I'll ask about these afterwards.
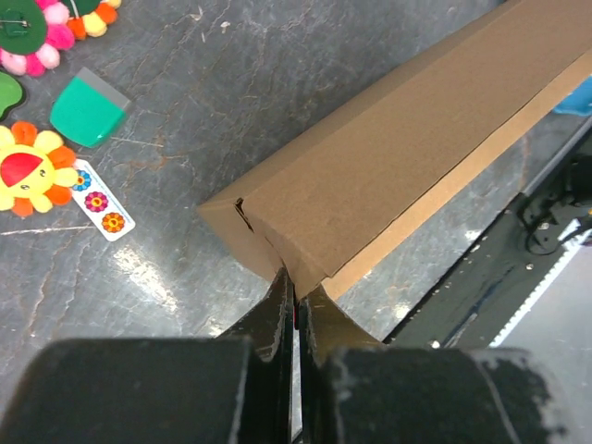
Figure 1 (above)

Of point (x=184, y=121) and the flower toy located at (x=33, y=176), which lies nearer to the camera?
flower toy located at (x=33, y=176)
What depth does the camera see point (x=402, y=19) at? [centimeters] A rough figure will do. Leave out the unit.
38
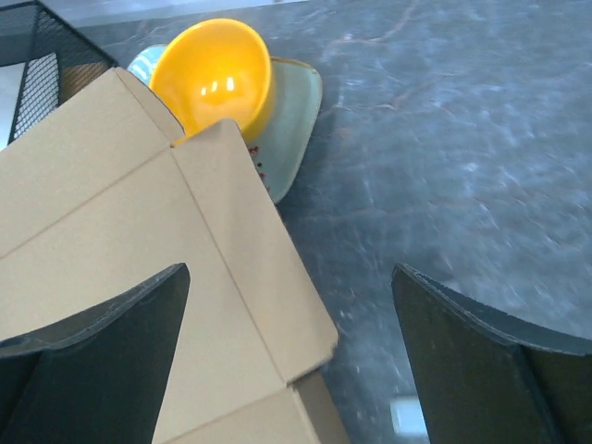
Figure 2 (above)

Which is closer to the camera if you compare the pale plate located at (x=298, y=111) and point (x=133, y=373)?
point (x=133, y=373)
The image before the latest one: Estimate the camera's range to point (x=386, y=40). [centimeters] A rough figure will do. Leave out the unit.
37
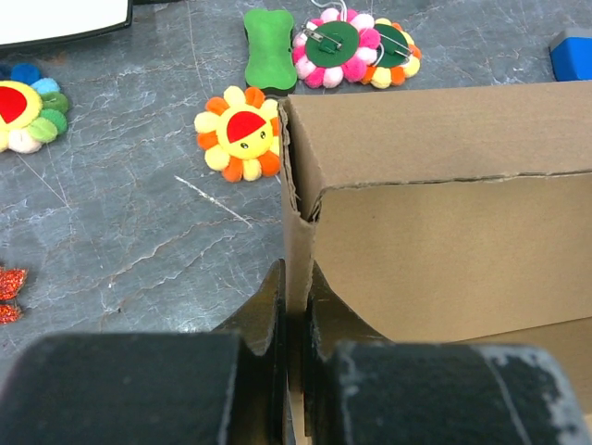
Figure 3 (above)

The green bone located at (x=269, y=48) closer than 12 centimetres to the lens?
No.
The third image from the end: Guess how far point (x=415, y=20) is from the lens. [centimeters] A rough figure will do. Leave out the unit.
38
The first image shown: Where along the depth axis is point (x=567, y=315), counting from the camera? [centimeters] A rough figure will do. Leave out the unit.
50
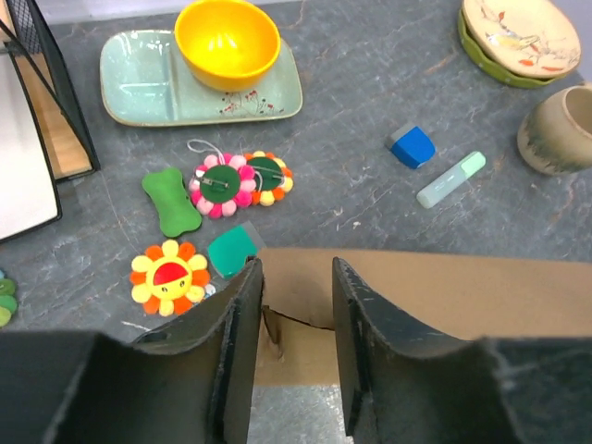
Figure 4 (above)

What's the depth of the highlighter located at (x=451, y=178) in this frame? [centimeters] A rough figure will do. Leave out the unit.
44
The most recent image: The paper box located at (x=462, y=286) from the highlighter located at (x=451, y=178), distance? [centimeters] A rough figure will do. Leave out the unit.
27
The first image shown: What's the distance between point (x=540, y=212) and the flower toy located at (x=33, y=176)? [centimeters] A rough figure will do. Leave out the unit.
54
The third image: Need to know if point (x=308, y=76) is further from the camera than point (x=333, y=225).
Yes.
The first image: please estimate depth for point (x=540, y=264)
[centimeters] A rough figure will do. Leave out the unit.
47
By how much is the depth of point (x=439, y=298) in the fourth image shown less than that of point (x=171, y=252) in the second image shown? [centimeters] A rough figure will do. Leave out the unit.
6
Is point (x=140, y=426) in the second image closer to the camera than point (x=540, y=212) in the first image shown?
Yes.
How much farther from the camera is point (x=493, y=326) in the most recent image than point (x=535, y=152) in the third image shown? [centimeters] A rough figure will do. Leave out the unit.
9
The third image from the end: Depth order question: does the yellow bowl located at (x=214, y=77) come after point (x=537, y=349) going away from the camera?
Yes.
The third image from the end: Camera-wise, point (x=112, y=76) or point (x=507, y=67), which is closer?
point (x=112, y=76)
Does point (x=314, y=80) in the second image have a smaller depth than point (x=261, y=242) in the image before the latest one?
No.
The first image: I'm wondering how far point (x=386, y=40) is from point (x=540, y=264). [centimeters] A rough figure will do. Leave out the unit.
35
